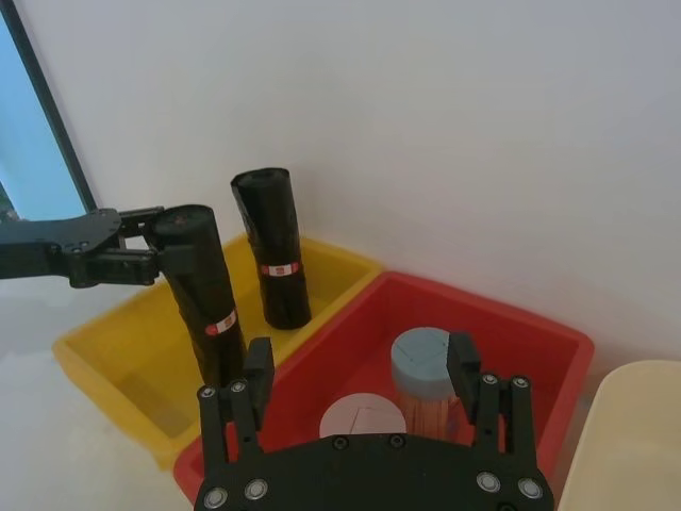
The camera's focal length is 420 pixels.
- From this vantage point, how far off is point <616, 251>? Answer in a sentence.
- It's 25.9 cm away.
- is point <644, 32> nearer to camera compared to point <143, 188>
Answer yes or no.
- Yes.
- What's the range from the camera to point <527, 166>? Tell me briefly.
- 26.9 cm, roughly.
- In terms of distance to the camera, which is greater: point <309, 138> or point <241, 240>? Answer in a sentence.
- The more distant is point <241, 240>.
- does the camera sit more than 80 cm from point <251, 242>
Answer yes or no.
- No.
